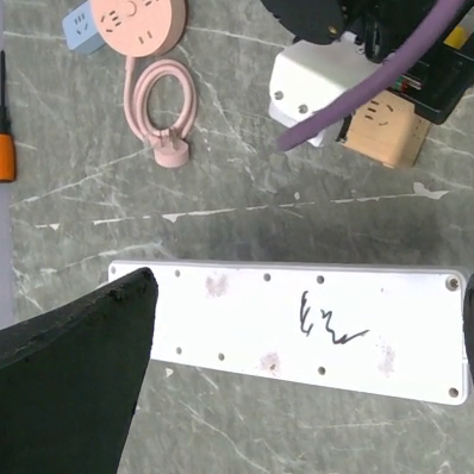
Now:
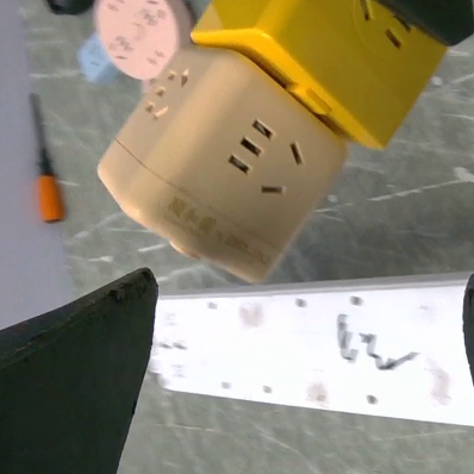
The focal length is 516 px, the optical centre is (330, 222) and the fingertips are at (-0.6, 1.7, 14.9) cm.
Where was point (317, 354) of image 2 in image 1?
[275, 325]
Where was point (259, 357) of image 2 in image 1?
[217, 325]
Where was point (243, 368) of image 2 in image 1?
[200, 334]
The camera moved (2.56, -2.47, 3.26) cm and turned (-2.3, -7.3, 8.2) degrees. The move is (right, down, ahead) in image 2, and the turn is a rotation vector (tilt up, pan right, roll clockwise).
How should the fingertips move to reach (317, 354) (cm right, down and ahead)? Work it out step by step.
Match in image 1: (275, 325)
Lens distortion: small
With the camera's turn undone = (275, 325) rotated by (2.3, 7.3, -8.2) degrees = (354, 305)
Parallax in y = 305 - 354 = -49 px
Pixels from centre = 305 - 222 = 83 px
Depth = (focal length * move down - pixels from centre * move ahead) / parallax = (516 * (-2.47) - 83 * 3.26) / (-49) = (-1274.52 - 270.58) / (-49) = -1545.1 / (-49) = 31.5 cm
Right of the camera = (x - centre x) * depth / focal length = (317 - 330) * 31.5 / 516 = -0.8 cm
Down from the camera = (y - centre y) * depth / focal length = (354 - 222) * 31.5 / 516 = 8.1 cm
Offset = (right, down, depth) - fingertips = (-0.8, 8.1, 31.5) - (-0.6, 1.7, 14.9) = (-0.2, 6.4, 16.6) cm
Between the fingers? no
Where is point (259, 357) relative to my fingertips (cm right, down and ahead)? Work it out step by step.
Match in image 1: (217, 325)
Lens distortion: small
With the camera's turn undone = (217, 325) rotated by (2.3, 7.3, -8.2) degrees = (299, 312)
Parallax in y = 312 - 357 = -45 px
Pixels from centre = 312 - 222 = 90 px
Depth = (focal length * move down - pixels from centre * move ahead) / parallax = (516 * (-2.47) - 90 * 3.26) / (-45) = (-1274.52 - 293.4) / (-45) = -1567.92 / (-45) = 34.8 cm
Right of the camera = (x - centre x) * depth / focal length = (259 - 330) * 34.8 / 516 = -4.8 cm
Down from the camera = (y - centre y) * depth / focal length = (357 - 222) * 34.8 / 516 = 9.1 cm
Offset = (right, down, depth) - fingertips = (-4.8, 9.1, 34.8) - (-0.6, 1.7, 14.9) = (-4.2, 7.4, 19.9) cm
Between the fingers? no
